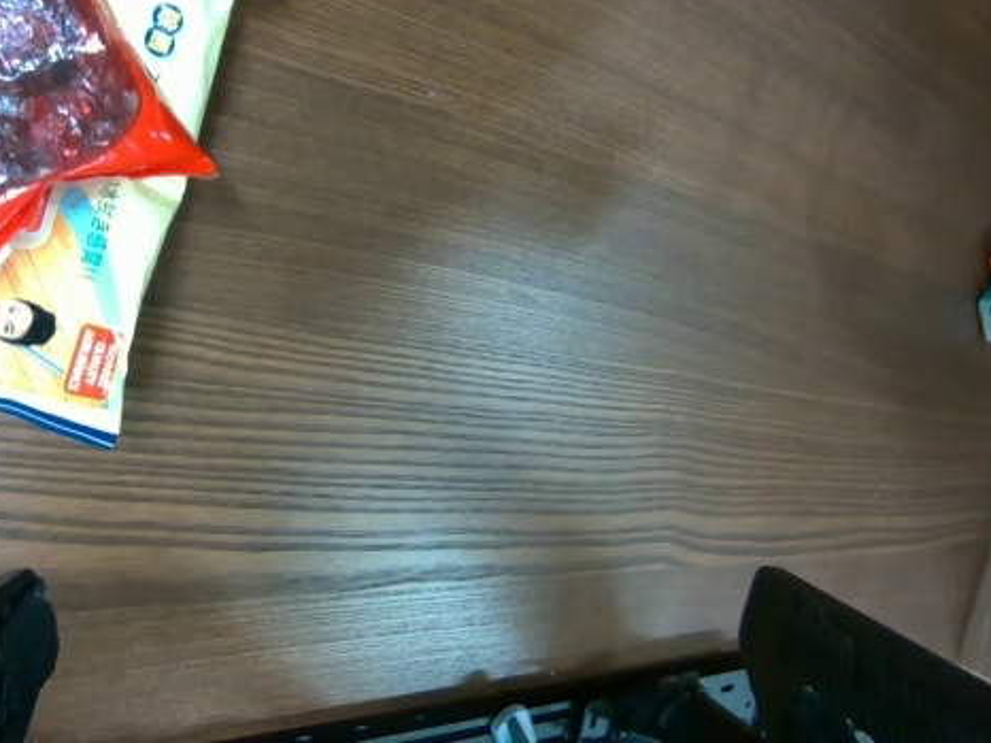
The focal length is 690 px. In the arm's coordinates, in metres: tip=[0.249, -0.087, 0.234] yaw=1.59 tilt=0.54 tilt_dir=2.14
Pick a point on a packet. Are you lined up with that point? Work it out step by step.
Packet: pixel (18, 348)
Going straight down, the gripper lands at: (144, 342)
Offset right in the image ≈ -0.050 m
Offset up in the image ≈ 0.007 m
Image right, in the arm's axes = (cos(yaw), sin(yaw)) = (cos(1.59), sin(1.59)) = (-0.019, 1.000)
Image up, in the arm's axes = (-sin(yaw), cos(yaw)) = (-1.000, -0.019)
Move = offset right × image right + offset up × image up = -0.050 × (-0.019, 1.000) + 0.007 × (-1.000, -0.019) = (-0.006, -0.050) m
New position = tip + move = (0.249, -0.087) + (-0.006, -0.050) = (0.243, -0.137) m
Length of the move = √((-0.006)² + (-0.050)²) = 0.050 m
Lined up (within 0.02 m)? 0.050 ≥ 0.02, so no
